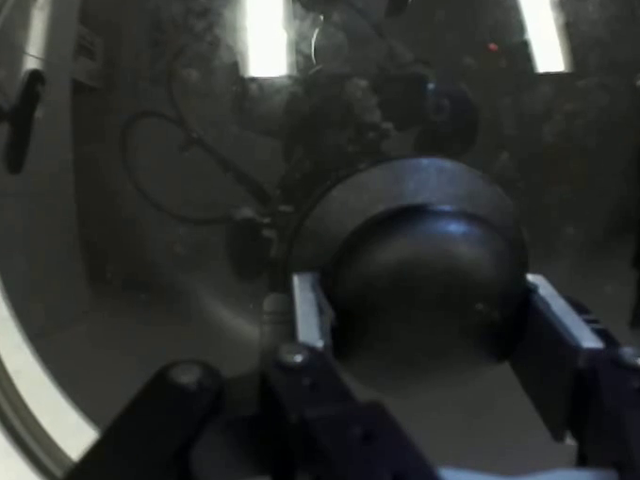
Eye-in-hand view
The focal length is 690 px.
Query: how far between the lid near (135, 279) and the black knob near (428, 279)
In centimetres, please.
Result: approx 9.4 centimetres
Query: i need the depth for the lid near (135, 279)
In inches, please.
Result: It's 8.1 inches away.
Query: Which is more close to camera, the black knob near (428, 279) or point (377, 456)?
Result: Point (377, 456), by the look of it.
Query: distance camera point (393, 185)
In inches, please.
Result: It's 6.5 inches away.
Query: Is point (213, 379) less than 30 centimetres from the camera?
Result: yes
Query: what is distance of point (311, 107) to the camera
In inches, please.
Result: 7.6 inches from the camera.
